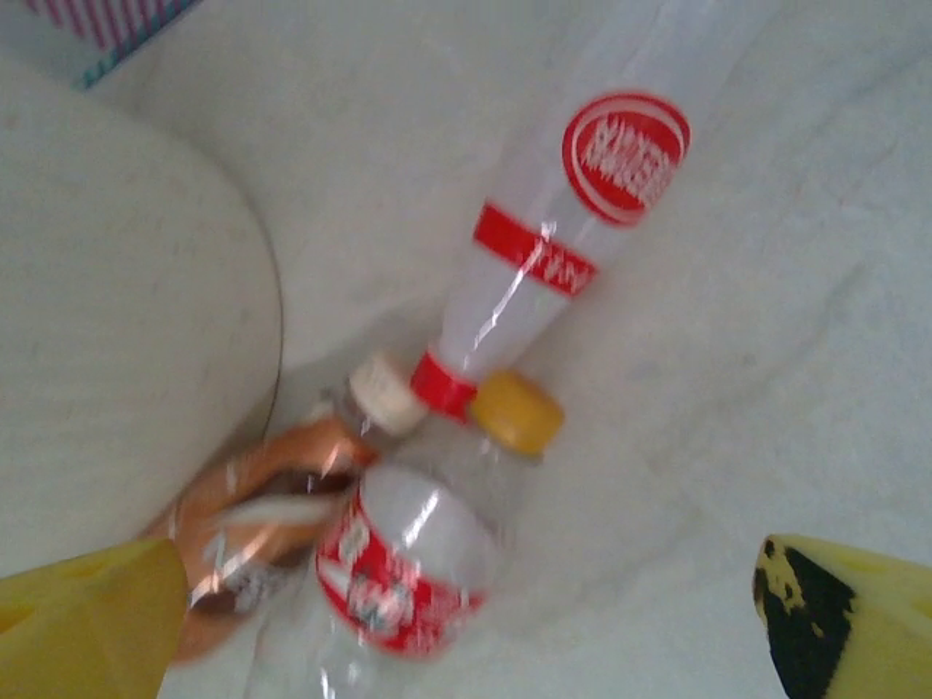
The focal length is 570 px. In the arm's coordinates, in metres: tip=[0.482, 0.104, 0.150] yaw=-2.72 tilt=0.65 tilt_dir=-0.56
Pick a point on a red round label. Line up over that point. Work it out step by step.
Red round label: at (626, 141)
Going straight down, the gripper lands at: (602, 466)
Offset right in the image: about 0.019 m
Offset up in the image: about 0.100 m
Image right, in the arm's axes = (cos(yaw), sin(yaw)) = (cos(-2.72), sin(-2.72)) = (-0.912, -0.409)
Image up, in the arm's axes = (-sin(yaw), cos(yaw)) = (0.409, -0.912)
Move = offset right * image right + offset up * image up = 0.019 * (-0.912, -0.409) + 0.100 * (0.409, -0.912) = (0.024, -0.099) m
Target = tip + move = (0.482, 0.104) + (0.024, -0.099) = (0.506, 0.005) m
Distance to move = sqrt(0.024^2 + (-0.099)^2) = 0.102 m
Lined up before the move (within 0.02 m)? 0.102 >= 0.02, so no
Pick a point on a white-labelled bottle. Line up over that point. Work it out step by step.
White-labelled bottle: at (584, 174)
Going straight down, the gripper lands at: (602, 466)
Offset right in the image: about 0.006 m, after correcting for the viewing angle (in raw pixels, the point is left of the landing spot)
Offset up in the image: about 0.092 m
Image right, in the arm's axes = (cos(yaw), sin(yaw)) = (cos(-2.72), sin(-2.72)) = (-0.912, -0.409)
Image up, in the arm's axes = (-sin(yaw), cos(yaw)) = (0.409, -0.912)
Move = offset right * image right + offset up * image up = 0.006 * (-0.912, -0.409) + 0.092 * (0.409, -0.912) = (0.032, -0.086) m
Target = tip + move = (0.482, 0.104) + (0.032, -0.086) = (0.514, 0.018) m
Distance to move = sqrt(0.032^2 + (-0.086)^2) = 0.092 m
Lined up before the move (within 0.02 m)? 0.092 >= 0.02, so no
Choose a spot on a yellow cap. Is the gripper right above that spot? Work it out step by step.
Yellow cap: at (513, 408)
Going straight down, the gripper lands at: (602, 466)
Offset right in the image: about -0.020 m
Offset up in the image: about 0.023 m
Image right, in the arm's axes = (cos(yaw), sin(yaw)) = (cos(-2.72), sin(-2.72)) = (-0.912, -0.409)
Image up, in the arm's axes = (-sin(yaw), cos(yaw)) = (0.409, -0.912)
Move = offset right * image right + offset up * image up = -0.020 * (-0.912, -0.409) + 0.023 * (0.409, -0.912) = (0.028, -0.013) m
Target = tip + move = (0.482, 0.104) + (0.028, -0.013) = (0.510, 0.091) m
Distance to move = sqrt(0.028^2 + (-0.013)^2) = 0.031 m
Lined up (within 0.02 m)? 0.031 >= 0.02, so no
